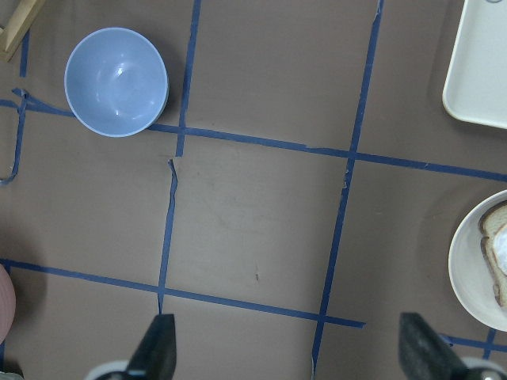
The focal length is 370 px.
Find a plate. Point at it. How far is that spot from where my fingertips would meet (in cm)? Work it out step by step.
Where the fingertips would meet: pixel (284, 322), depth ≈ 16.0 cm
Plate: pixel (469, 272), depth ≈ 51.0 cm
Forward = object depth − fingertip depth = 51.0 − 16.0 = 35.0 cm
Right of the fingertips ≈ 28.5 cm
Down from the fingertips ≈ 5.8 cm
Straight-line distance = √(forward² + right² + down²) = √(35.0² + 28.5² + 5.8²) = 45.5 cm
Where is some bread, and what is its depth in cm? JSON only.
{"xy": [493, 221], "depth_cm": 48.9}
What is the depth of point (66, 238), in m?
0.547
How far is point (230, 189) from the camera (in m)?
0.525
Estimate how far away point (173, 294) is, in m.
0.547
